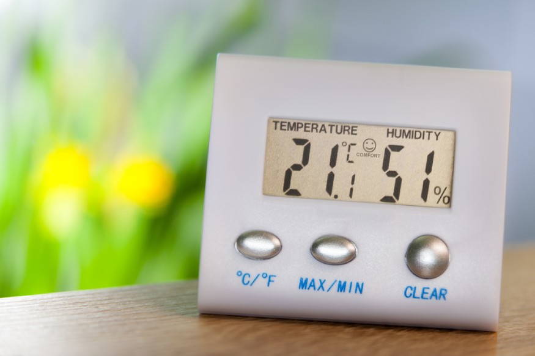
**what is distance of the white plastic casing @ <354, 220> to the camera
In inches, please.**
Around 8.6 in.

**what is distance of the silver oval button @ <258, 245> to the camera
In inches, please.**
Around 8.5 in.

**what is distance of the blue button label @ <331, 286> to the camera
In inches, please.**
Around 8.5 in.

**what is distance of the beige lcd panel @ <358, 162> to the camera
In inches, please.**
Around 8.7 in.

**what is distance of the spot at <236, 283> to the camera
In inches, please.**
Around 8.5 in.

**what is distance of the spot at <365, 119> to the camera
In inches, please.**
Around 8.7 in.

